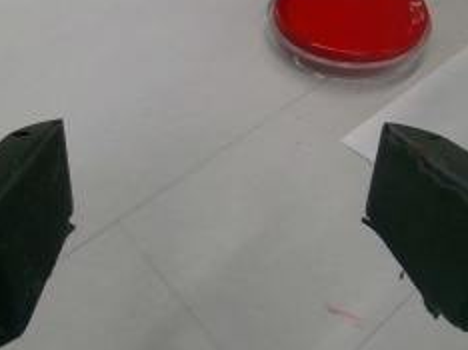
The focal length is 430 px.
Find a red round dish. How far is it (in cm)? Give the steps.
Location: (349, 15)
Opposite edges: (273, 15), (429, 15)
Apparent size = 429 - 273 = 156 px
Physical size ≈ 7.6 cm
Distance from the camera = focal length × physical size / apparent size = 430 × 7.6 / 156 = 20.9 cm
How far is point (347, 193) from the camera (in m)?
0.172
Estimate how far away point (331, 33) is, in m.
0.208
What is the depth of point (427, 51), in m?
0.217
